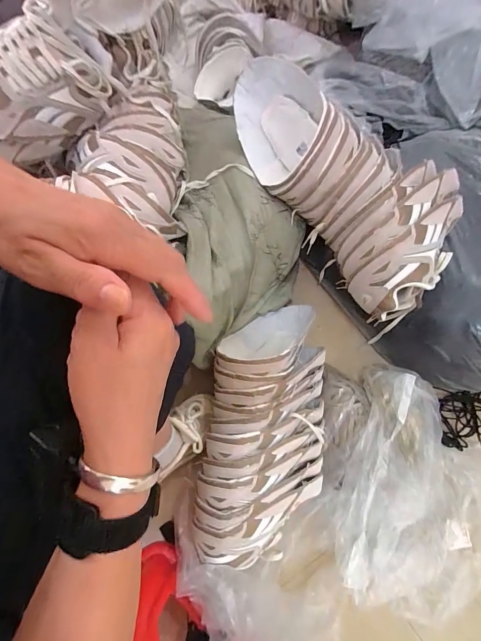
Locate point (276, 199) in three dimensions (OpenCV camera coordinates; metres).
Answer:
(0.065, -0.217, 0.608)

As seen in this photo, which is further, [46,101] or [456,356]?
[456,356]

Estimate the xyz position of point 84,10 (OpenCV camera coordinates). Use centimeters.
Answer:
(-21.2, -41.6, 46.8)

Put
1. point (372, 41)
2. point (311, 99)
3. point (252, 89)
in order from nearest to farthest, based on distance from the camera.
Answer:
point (311, 99) < point (252, 89) < point (372, 41)

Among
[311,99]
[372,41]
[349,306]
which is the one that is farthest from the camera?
[372,41]

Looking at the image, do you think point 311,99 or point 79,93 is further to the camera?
point 311,99

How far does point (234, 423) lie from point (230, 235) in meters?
0.319

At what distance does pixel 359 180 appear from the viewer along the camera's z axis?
1.787ft

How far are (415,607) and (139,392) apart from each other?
0.655 metres

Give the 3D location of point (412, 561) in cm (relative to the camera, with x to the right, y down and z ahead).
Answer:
(29.1, 41.2, 50.9)

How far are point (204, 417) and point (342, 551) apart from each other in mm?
333

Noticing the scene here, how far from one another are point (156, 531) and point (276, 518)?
10.42 inches

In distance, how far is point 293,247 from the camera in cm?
63.6

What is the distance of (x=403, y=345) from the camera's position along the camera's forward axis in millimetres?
630

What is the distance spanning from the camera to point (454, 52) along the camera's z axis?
0.815 metres

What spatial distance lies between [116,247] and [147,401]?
9.2 centimetres

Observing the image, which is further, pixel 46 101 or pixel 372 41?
pixel 372 41

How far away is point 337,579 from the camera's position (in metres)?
0.486

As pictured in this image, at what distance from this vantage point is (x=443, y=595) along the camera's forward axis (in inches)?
20.09

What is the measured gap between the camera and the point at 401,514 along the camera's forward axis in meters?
0.502

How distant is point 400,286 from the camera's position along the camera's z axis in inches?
19.40

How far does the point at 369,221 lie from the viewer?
52.6 cm

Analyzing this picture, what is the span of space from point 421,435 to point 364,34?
99.5 cm
